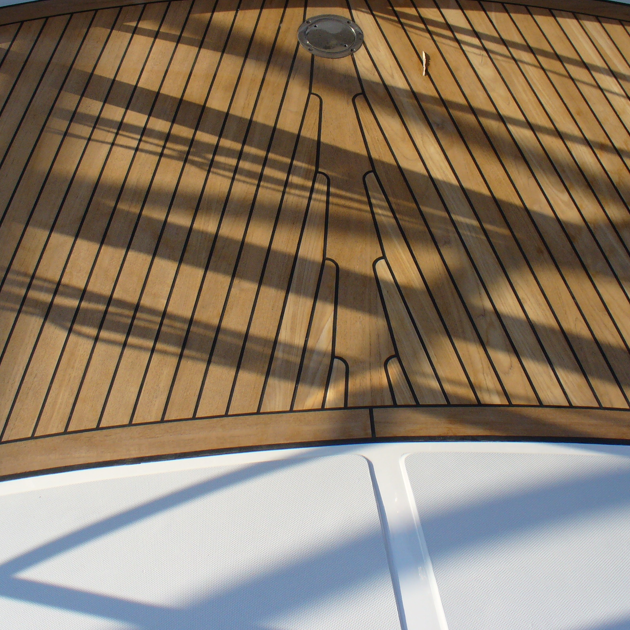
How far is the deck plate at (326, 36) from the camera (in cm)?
235.4
